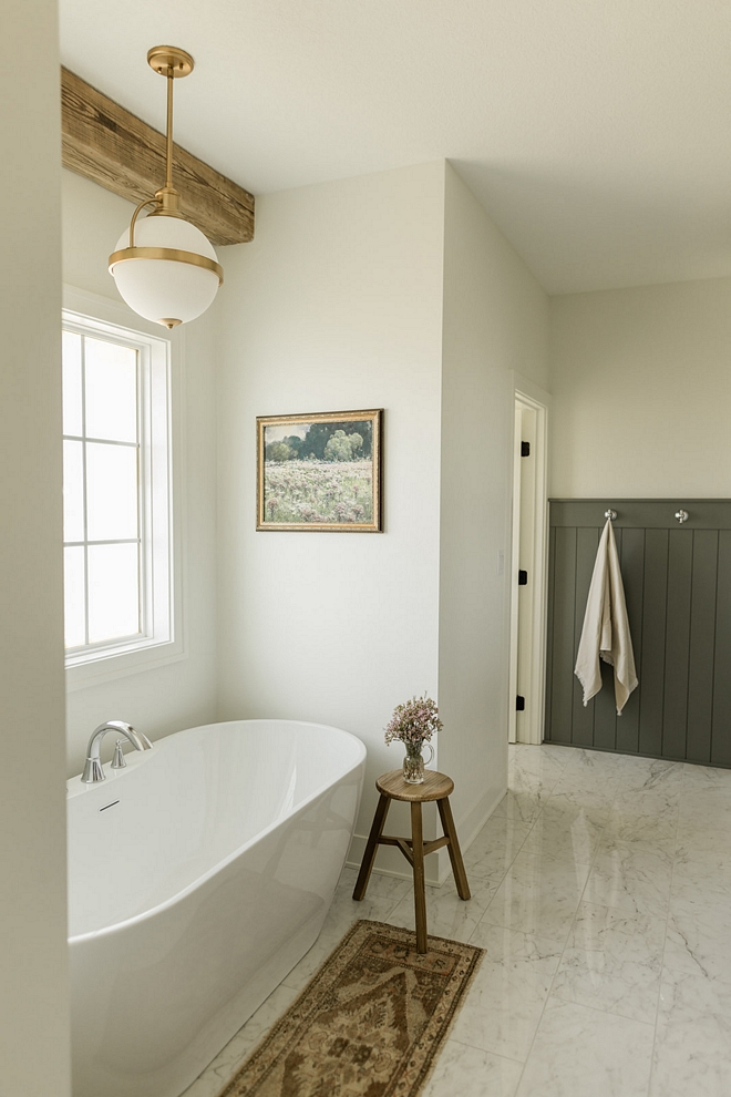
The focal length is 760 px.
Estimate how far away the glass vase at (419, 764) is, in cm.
261.1
